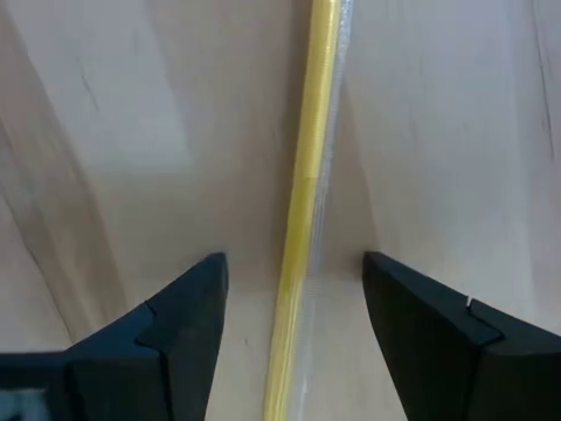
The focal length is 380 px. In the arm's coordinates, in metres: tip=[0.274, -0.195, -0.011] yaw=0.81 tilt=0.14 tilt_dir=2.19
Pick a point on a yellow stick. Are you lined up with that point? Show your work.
Yellow stick: at (300, 211)
Spot straight below the gripper: (303, 273)
Error right in the picture ~ -0.002 m
Error up in the picture ~ 0.019 m
Picture right, in the arm's axes = (cos(yaw), sin(yaw)) = (cos(0.81), sin(0.81)) = (0.689, 0.724)
Picture up, in the arm's axes = (-sin(yaw), cos(yaw)) = (-0.724, 0.689)
Move = error right * picture right + error up * picture up = -0.002 * (0.689, 0.724) + 0.019 * (-0.724, 0.689) = (-0.015, 0.012) m
Goal = tip + move = (0.274, -0.195) + (-0.015, 0.012) = (0.259, -0.183) m
Distance to move = sqrt((-0.015)**2 + 0.012**2) = 0.019 m
Lined up (within 0.02 m)? 0.019 < 0.02, so yes
